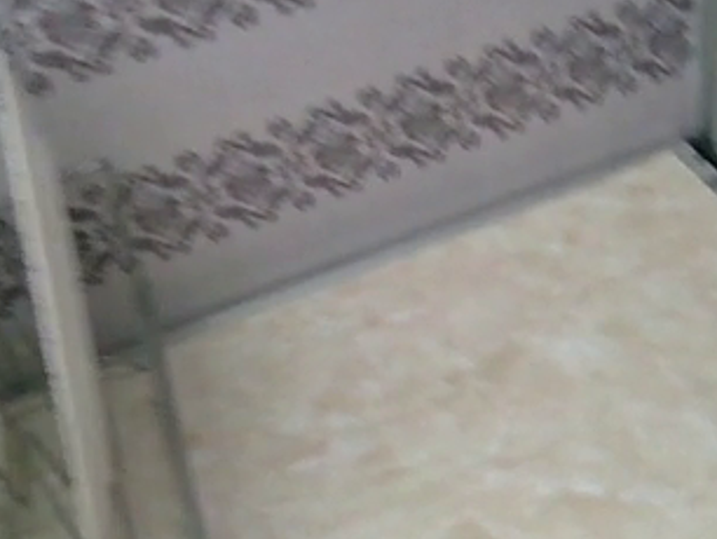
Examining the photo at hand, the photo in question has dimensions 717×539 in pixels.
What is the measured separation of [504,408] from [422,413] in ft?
0.152

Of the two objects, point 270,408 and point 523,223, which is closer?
point 270,408

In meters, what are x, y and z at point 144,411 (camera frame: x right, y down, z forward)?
(-0.129, 0.086, 0.565)

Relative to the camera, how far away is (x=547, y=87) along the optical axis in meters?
0.617

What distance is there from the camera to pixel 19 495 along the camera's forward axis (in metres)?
0.532

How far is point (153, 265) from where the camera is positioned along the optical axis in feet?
2.000

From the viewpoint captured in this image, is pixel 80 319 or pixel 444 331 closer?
pixel 80 319

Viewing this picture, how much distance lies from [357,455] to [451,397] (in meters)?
0.063

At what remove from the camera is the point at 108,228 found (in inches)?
22.99

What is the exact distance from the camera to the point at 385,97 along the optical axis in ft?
1.926

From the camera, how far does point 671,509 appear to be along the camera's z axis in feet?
1.439

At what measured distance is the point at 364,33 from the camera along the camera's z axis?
55.7 cm

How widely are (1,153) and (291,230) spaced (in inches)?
7.28

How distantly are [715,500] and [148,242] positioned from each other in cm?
37.2

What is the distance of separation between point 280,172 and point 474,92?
0.447 feet

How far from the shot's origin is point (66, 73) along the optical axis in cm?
52.0

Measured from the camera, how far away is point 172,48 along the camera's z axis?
52.9cm

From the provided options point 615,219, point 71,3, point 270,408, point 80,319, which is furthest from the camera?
point 615,219

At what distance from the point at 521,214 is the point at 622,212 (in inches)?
2.64

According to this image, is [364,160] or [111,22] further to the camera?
[364,160]

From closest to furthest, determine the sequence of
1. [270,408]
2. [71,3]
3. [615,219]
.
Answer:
1. [71,3]
2. [270,408]
3. [615,219]

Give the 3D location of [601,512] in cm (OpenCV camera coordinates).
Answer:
(12.0, 12.0, 44.6)

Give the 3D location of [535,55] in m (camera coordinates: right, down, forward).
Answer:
(0.115, -0.139, 0.599)
